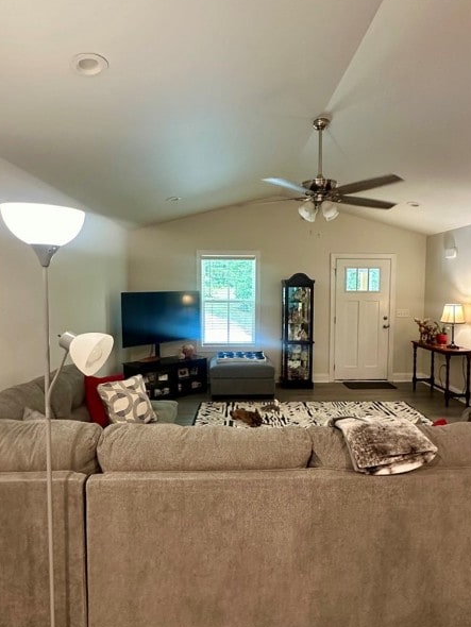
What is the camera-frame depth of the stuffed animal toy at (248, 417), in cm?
298.0
